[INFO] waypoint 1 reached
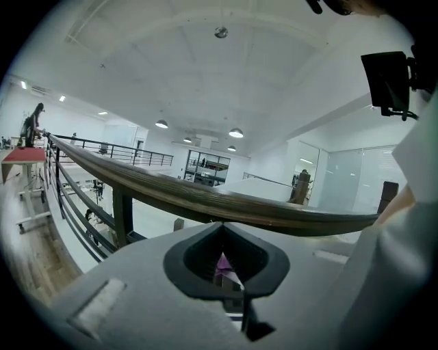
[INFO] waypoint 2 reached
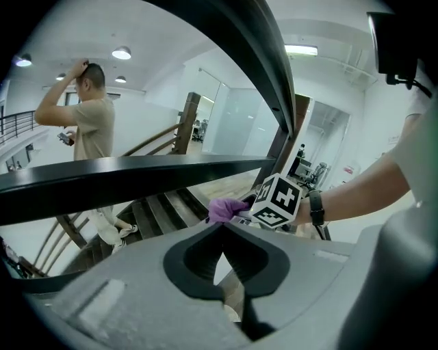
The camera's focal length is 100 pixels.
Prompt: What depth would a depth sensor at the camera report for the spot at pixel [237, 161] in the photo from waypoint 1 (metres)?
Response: 7.35 m.

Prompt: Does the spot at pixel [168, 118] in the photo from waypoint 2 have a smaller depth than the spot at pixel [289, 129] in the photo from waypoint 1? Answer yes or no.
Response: Yes.

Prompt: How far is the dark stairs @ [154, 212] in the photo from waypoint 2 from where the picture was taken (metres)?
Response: 1.13 m.

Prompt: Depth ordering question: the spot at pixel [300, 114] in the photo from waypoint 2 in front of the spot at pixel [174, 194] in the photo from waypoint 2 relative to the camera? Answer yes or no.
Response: Yes.

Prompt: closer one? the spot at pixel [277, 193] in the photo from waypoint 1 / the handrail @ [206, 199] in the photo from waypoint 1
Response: The handrail @ [206, 199] in the photo from waypoint 1.

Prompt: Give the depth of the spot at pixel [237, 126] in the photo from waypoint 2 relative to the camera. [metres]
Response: 2.86 m.

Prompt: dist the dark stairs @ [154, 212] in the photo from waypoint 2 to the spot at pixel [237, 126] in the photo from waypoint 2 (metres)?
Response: 2.87 m.

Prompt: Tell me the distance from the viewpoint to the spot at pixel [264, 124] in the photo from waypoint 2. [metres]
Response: 2.35 m.

